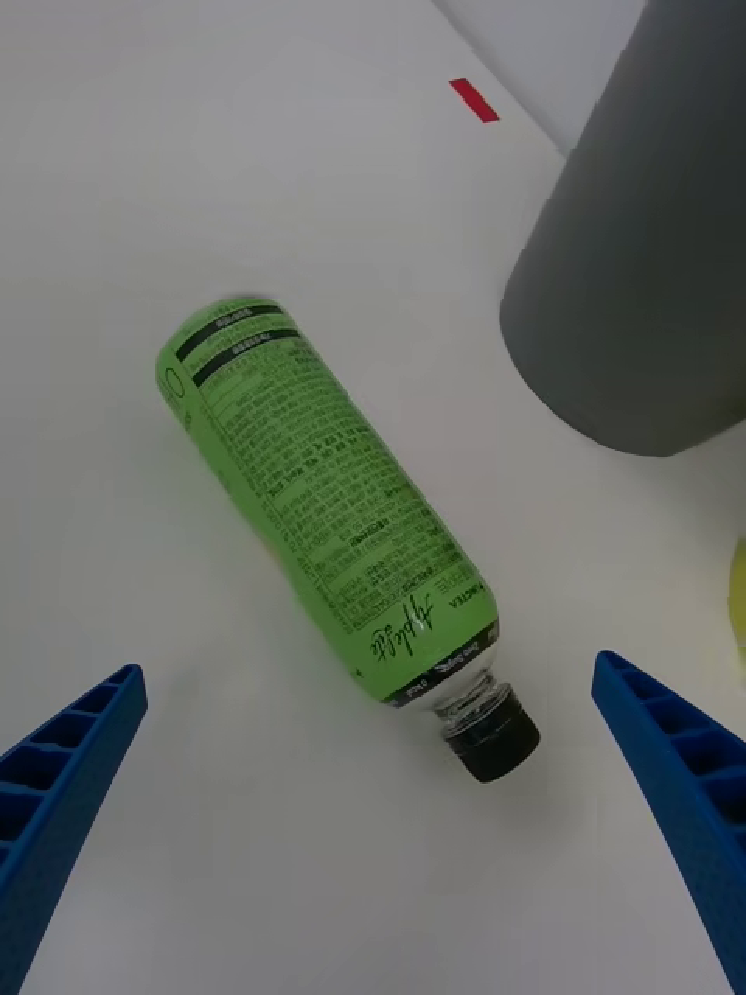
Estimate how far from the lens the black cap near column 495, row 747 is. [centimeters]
21.3 cm
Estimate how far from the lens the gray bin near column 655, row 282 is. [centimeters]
25.4 cm
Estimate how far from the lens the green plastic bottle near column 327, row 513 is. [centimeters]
21.4 cm
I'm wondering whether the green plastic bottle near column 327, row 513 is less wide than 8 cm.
yes
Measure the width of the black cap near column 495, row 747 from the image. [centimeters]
2.9 cm
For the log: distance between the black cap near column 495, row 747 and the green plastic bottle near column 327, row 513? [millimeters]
101 mm
